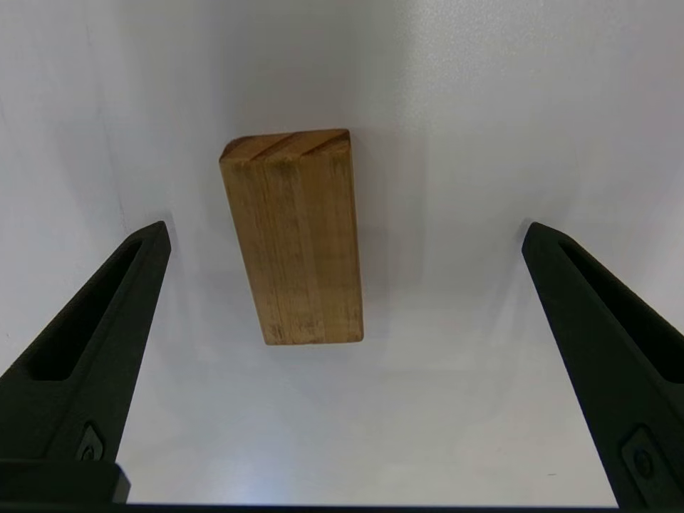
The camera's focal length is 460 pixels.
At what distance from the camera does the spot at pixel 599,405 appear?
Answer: ~3.8 inches
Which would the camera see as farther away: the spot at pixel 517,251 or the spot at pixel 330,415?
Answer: The spot at pixel 330,415
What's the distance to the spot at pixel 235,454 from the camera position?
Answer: ~8.7 inches
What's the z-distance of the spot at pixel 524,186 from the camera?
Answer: ~5.3 inches
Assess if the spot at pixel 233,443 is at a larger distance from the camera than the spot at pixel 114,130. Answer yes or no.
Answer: Yes
